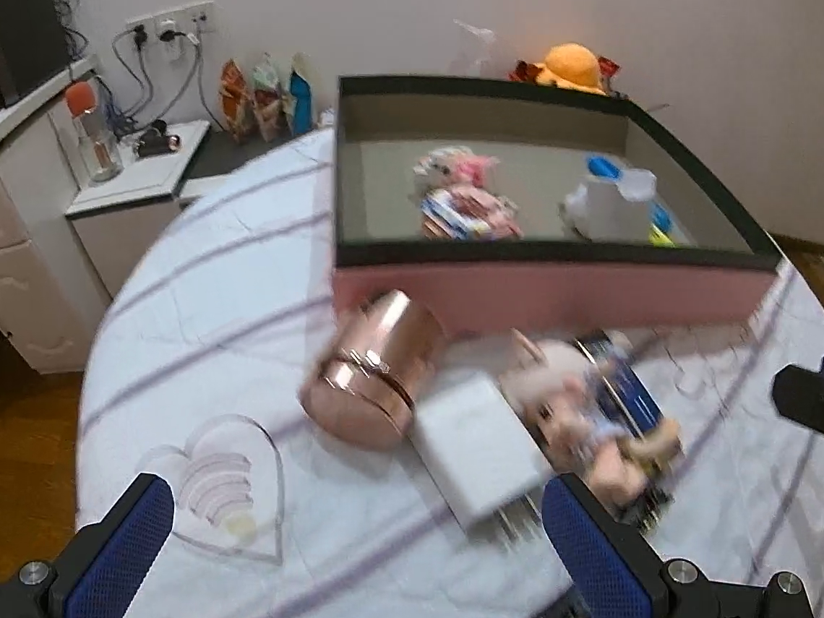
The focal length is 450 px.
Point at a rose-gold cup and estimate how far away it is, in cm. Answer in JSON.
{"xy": [362, 389], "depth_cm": 16.0}
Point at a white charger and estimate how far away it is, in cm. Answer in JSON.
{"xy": [482, 458], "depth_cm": 15.9}
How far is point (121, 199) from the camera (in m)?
0.87
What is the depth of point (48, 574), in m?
0.06
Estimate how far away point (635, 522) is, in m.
0.14
